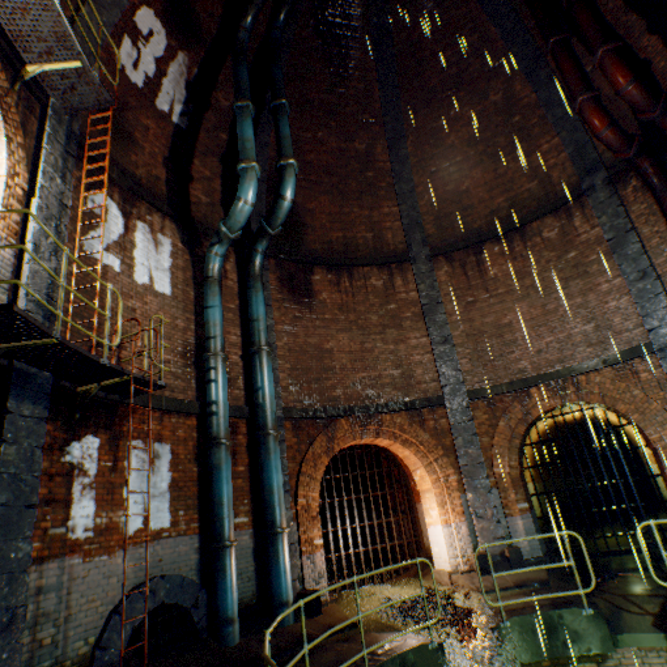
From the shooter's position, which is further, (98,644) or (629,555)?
(629,555)

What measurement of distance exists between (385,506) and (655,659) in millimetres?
10428

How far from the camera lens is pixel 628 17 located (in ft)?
35.5

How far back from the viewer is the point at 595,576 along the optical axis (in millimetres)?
9663

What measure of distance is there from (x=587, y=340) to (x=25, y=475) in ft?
40.8

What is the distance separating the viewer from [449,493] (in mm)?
11016

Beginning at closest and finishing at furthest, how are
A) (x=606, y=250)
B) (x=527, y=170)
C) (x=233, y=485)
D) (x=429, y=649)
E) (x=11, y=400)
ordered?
1. (x=11, y=400)
2. (x=429, y=649)
3. (x=233, y=485)
4. (x=606, y=250)
5. (x=527, y=170)

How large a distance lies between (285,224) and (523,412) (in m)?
9.21

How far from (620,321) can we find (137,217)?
40.2 feet

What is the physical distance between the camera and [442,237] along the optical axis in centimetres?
1418

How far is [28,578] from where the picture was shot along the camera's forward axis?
17.7 feet

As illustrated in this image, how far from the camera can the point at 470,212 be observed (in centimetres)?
1409

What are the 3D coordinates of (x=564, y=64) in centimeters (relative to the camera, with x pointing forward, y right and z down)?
(1021, 566, -653)

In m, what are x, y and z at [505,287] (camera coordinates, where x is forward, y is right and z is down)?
(12.81, 5.38, -1.42)

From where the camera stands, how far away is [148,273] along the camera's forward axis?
9606 mm

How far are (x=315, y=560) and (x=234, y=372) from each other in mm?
4895

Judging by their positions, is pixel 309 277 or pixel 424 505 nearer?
pixel 424 505

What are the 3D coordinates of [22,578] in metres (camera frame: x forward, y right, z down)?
(5.32, -3.87, 3.08)

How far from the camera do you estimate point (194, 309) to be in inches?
410

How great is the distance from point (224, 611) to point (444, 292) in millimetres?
10351

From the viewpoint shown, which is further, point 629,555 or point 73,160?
point 629,555

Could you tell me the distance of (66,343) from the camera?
5.56m

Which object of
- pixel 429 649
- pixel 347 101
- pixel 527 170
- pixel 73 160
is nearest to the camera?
pixel 429 649
